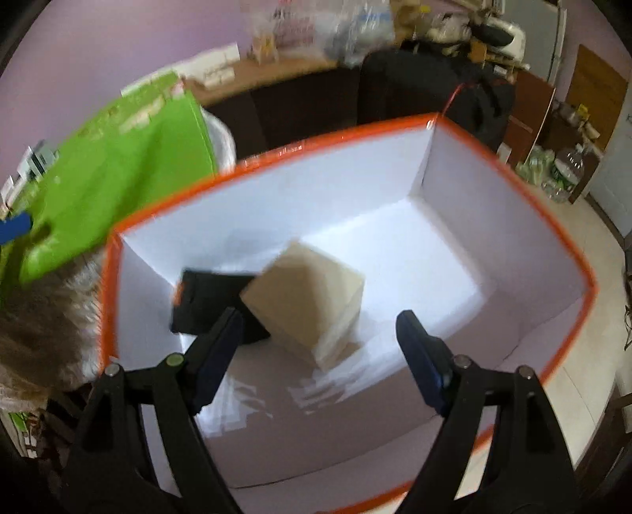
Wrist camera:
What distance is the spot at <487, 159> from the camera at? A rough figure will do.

0.18 metres

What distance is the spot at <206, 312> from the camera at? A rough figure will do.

0.20 metres

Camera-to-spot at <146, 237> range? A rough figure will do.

0.17 metres

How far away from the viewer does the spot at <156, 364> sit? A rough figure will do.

0.15 metres

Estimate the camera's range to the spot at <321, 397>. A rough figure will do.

0.18 metres

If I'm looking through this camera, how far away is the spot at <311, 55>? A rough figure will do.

0.35 metres

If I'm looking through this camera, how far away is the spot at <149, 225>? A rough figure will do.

0.17 metres

